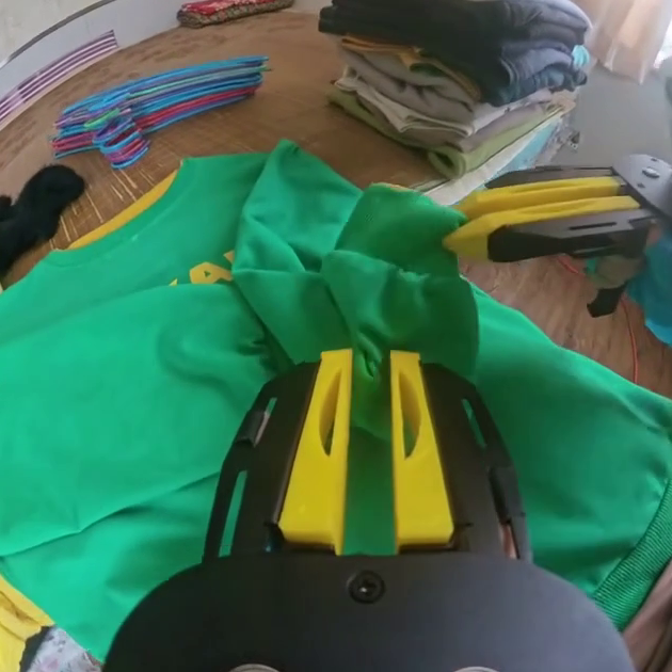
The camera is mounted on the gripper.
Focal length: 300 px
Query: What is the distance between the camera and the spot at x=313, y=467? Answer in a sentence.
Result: Seen from the camera, the spot at x=313, y=467 lies at a depth of 7.5 centimeters.
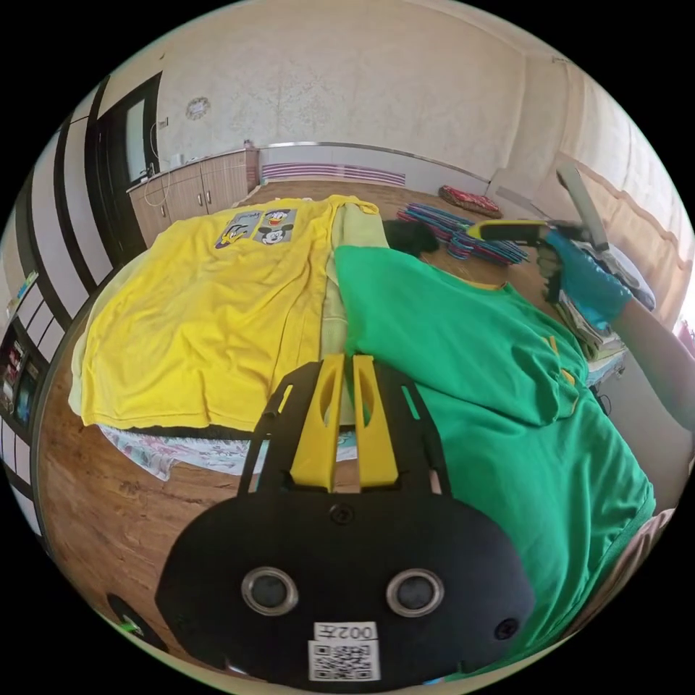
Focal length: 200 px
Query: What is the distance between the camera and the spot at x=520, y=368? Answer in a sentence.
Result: Seen from the camera, the spot at x=520, y=368 lies at a depth of 25.0 centimeters.
